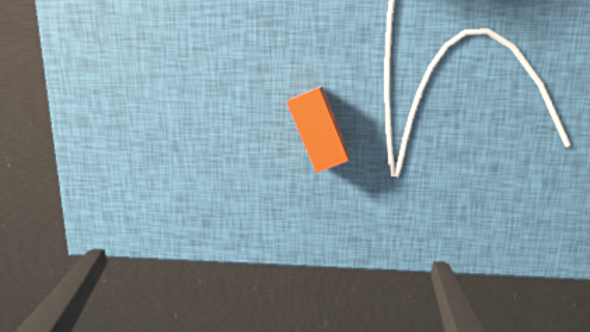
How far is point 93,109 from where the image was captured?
1.123 ft

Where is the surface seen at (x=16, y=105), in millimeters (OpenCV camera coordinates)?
(-668, -142, 1239)

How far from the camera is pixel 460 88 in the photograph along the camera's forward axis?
0.31 metres

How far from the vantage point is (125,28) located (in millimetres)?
328

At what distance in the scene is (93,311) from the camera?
52.56 inches

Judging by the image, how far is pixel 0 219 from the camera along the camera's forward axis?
1.31 metres

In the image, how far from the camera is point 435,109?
313mm

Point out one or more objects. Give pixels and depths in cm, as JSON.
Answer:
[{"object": "block", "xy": [318, 129], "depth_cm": 29.9}]

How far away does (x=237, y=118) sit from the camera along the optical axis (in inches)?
13.02

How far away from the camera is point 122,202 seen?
35.4cm
